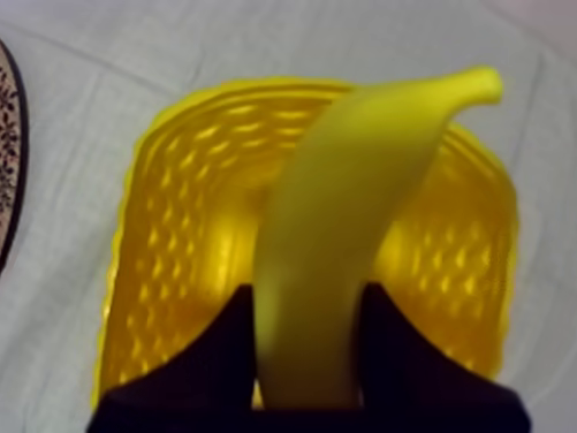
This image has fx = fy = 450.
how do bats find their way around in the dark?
many of them make high-pitched sounds and listen for the echoes.

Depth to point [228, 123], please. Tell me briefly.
Around 20.9 centimetres.

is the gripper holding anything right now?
yes, it has a yellow banana between its dark fingers.

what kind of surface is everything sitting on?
it's a pale, whitish cloth with some creases in it.

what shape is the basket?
a square with rounded corners

